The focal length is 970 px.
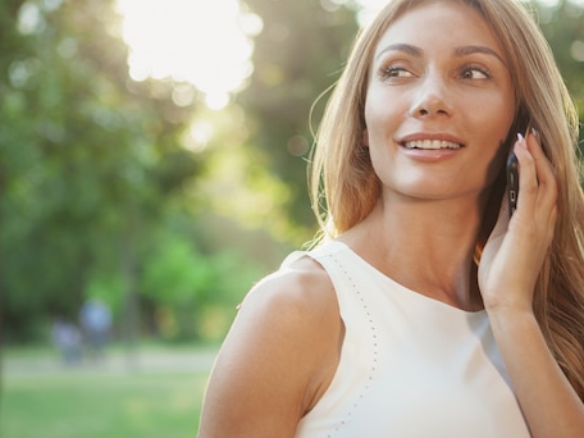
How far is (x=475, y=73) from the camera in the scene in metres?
2.32

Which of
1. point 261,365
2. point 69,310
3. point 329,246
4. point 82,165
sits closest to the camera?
point 261,365

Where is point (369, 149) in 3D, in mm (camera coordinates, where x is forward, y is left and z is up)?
(2468, -196, 177)

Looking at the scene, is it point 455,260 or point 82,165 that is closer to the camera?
point 455,260

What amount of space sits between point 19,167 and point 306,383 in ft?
31.1

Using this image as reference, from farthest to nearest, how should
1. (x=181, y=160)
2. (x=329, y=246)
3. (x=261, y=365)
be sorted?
(x=181, y=160) → (x=329, y=246) → (x=261, y=365)

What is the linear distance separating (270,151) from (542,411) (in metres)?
19.3

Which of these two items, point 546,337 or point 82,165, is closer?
point 546,337

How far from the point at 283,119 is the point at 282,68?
1151 millimetres

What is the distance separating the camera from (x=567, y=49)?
64.3ft

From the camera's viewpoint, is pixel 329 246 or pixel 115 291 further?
pixel 115 291

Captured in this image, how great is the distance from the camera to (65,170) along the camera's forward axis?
49.2 feet

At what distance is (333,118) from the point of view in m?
2.57

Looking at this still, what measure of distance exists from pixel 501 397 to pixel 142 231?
2023 centimetres

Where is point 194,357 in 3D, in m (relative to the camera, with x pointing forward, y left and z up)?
(34.67, 3.50, -4.96)

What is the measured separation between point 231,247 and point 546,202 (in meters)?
62.5

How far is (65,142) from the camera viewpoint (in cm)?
1333

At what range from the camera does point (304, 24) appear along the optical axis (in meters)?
20.5

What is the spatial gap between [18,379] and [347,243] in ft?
85.5

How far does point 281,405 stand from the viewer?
6.41 ft

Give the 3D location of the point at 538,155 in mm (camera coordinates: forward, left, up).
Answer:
(2377, -600, 154)

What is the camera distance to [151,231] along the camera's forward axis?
21.9 m

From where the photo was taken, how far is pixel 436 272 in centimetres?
242
